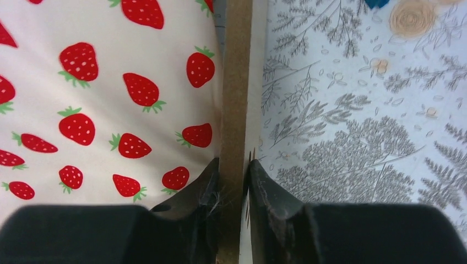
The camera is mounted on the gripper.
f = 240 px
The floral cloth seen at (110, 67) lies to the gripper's left.
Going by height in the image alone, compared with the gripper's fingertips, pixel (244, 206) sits lower.
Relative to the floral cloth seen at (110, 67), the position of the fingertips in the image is lower.
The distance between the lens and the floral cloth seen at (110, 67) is 18 centimeters.
